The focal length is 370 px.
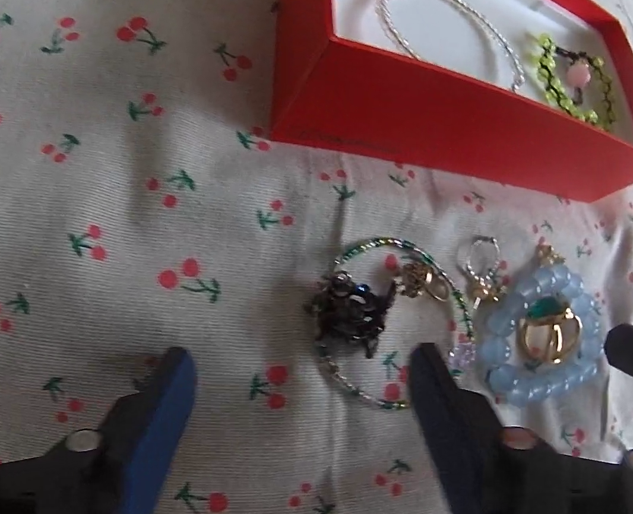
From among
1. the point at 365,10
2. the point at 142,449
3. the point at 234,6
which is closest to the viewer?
the point at 142,449

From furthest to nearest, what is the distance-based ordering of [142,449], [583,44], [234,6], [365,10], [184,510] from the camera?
[583,44], [234,6], [365,10], [184,510], [142,449]

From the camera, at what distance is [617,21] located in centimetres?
17.5

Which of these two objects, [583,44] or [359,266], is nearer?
[359,266]

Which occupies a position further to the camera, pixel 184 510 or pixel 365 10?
pixel 365 10

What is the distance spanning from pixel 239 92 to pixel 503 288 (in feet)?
0.43

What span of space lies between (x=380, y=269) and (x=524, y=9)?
0.15 metres

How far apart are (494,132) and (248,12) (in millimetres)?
106

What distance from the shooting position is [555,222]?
189 millimetres

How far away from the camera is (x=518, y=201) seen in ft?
0.60

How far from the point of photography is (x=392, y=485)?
0.13 m

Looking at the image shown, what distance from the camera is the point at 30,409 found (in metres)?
0.10

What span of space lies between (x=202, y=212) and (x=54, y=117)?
61mm

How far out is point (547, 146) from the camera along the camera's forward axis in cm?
14.8

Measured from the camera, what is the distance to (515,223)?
0.588 feet

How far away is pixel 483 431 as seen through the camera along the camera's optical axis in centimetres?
8.0

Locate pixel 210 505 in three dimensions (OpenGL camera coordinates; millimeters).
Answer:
(-31, -75, -114)

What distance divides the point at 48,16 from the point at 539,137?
0.617 ft

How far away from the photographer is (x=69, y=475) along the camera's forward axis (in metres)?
0.06

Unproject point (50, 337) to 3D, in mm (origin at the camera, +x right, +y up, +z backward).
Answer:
(-77, -25, -110)

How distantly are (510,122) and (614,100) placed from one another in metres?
0.10

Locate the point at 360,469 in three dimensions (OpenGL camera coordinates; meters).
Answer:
(0.015, -0.070, -0.132)

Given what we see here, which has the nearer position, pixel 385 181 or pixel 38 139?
pixel 38 139
